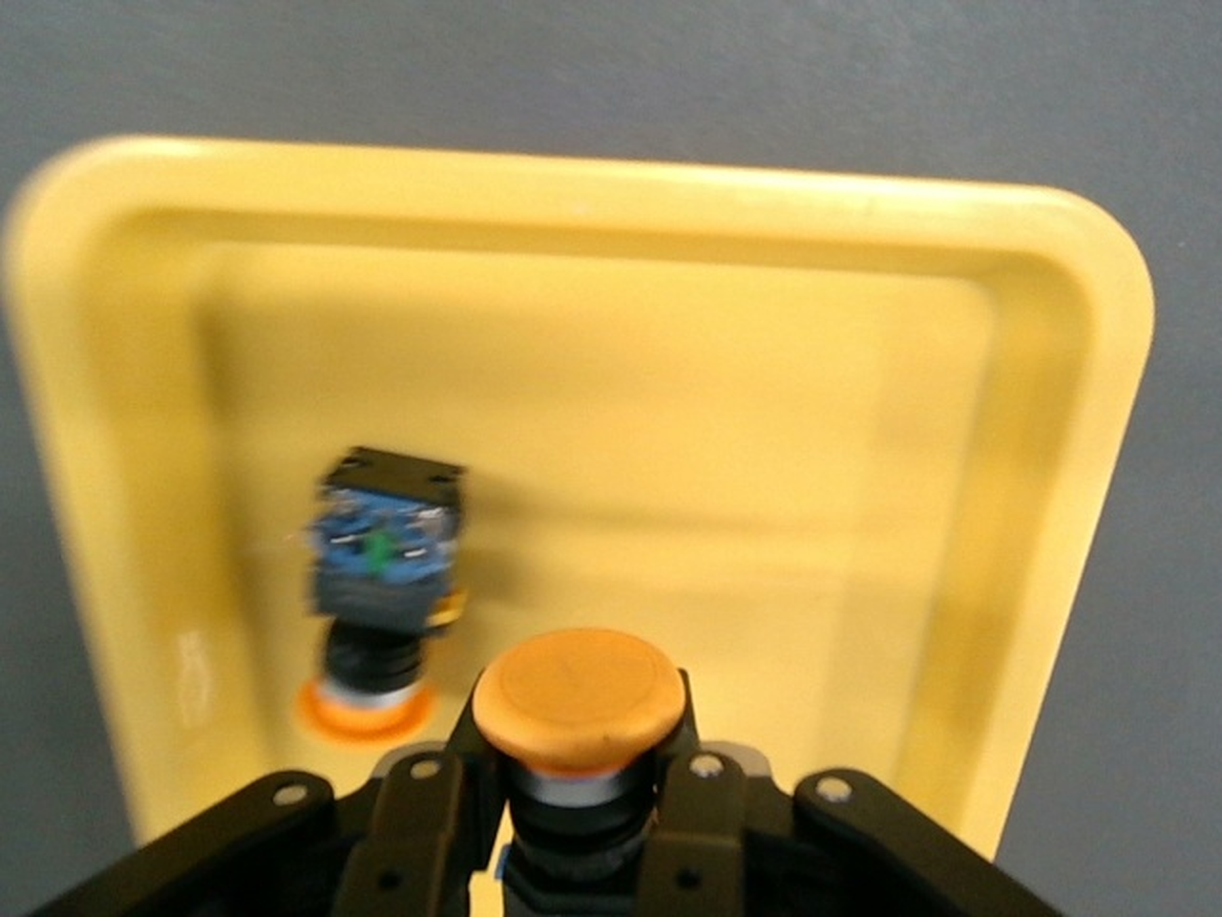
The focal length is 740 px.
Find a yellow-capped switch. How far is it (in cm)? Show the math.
Position in the image: (579, 698)
Edges: (472, 703), (686, 703)
Apparent size = 686 - 472 = 214 px
True size ~ 3.7 cm
Depth = focal length * true size / apparent size = 740 * 3.7 / 214 = 12.8 cm
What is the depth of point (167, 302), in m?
0.186
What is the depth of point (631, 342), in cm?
20.3
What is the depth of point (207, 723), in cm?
22.3
